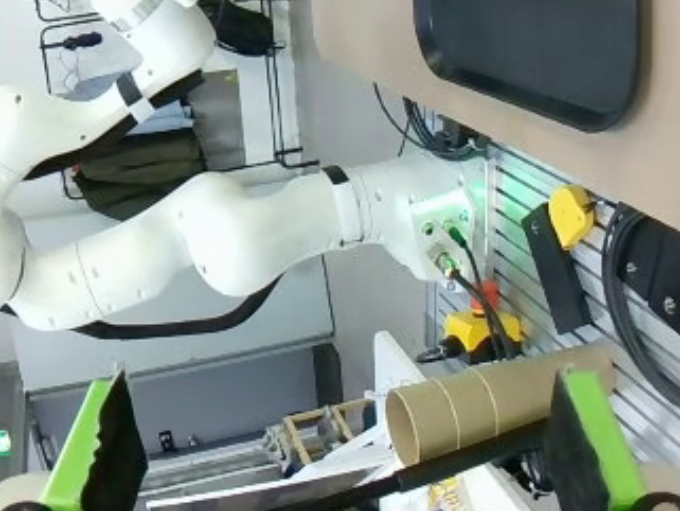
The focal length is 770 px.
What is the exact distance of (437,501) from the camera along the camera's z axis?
116.4 cm

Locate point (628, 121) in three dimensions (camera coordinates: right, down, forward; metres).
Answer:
(0.196, -0.088, 0.493)

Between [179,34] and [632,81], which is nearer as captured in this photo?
[632,81]

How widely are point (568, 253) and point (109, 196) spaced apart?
11.600 ft

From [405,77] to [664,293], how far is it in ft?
1.209

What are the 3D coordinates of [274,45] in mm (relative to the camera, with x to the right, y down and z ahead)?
(-373, -1187, 4246)

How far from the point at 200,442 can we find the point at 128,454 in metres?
5.289

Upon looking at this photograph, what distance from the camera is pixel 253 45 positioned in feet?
13.618

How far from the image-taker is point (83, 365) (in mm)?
4533

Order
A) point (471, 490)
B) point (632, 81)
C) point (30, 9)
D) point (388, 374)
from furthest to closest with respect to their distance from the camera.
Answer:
point (30, 9)
point (388, 374)
point (471, 490)
point (632, 81)

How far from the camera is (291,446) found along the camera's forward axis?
11.651 ft

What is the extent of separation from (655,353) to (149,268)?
1.989 ft

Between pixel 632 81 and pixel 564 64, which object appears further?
pixel 564 64

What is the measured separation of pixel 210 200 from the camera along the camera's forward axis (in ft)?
3.089

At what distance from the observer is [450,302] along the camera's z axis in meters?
1.128

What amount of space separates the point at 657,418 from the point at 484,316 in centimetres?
30.3

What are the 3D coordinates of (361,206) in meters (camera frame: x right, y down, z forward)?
(0.028, -0.064, 1.016)

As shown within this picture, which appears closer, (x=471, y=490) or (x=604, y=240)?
(x=604, y=240)

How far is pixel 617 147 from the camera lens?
0.510 metres

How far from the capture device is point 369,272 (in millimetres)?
3996

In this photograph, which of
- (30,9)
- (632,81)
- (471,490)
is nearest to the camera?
(632,81)

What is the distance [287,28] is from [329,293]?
163.6 centimetres

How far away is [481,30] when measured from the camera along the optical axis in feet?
2.139
